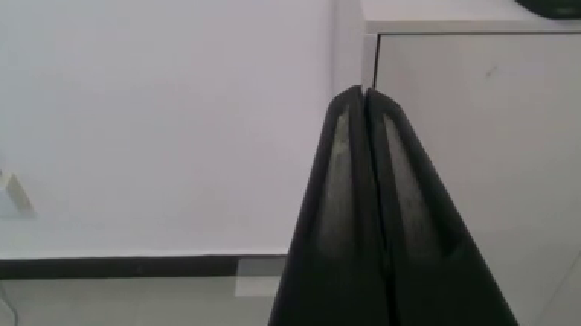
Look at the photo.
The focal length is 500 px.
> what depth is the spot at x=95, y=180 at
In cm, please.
82.6 cm
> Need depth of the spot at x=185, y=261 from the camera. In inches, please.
38.6 in
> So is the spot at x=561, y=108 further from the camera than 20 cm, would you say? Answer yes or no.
yes
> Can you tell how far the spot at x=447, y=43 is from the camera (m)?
0.319 m
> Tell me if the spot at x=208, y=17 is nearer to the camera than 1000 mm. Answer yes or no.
yes
